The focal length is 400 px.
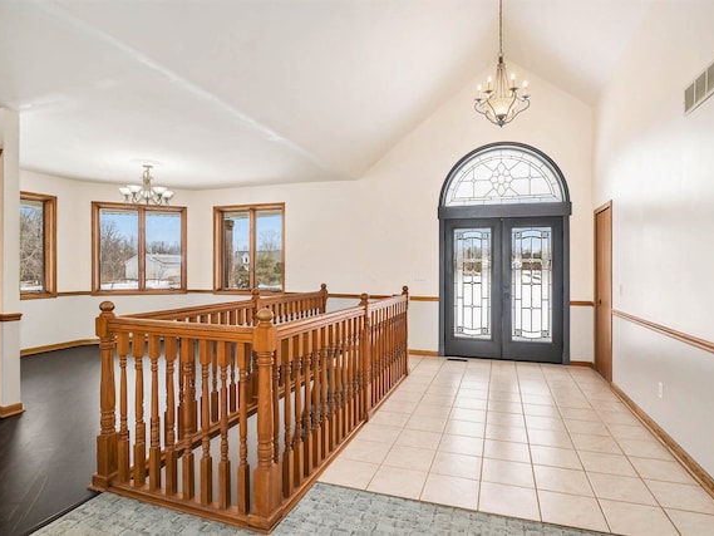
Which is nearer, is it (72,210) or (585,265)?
(585,265)

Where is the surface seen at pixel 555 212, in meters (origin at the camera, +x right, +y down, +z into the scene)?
(2.74, -0.76, 5.49)

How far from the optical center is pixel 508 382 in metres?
4.73

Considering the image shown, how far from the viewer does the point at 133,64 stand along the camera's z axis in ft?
9.82

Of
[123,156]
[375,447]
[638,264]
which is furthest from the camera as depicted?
[123,156]

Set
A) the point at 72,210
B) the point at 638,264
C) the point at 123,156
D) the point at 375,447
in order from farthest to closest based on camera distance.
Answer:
the point at 72,210, the point at 123,156, the point at 638,264, the point at 375,447

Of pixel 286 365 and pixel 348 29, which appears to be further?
pixel 348 29

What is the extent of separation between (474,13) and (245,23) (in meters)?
2.64

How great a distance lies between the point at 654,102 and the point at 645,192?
0.74m

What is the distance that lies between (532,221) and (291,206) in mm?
3893

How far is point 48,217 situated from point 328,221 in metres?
4.29

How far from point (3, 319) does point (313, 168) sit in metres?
3.88

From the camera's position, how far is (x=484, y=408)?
3863 millimetres

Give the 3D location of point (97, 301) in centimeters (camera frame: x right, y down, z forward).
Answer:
(-428, 56, 682)

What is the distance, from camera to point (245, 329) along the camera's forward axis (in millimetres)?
2185

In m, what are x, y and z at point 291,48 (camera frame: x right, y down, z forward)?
(-0.53, -1.81, 3.35)

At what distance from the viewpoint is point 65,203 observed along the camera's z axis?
6.58 m

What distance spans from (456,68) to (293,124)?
2.34 metres

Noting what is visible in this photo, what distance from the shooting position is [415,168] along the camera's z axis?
6.19m

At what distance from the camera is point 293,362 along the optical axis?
257cm

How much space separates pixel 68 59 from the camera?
294 cm

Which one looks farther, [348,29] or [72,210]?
[72,210]

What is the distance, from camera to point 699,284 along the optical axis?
8.21 feet
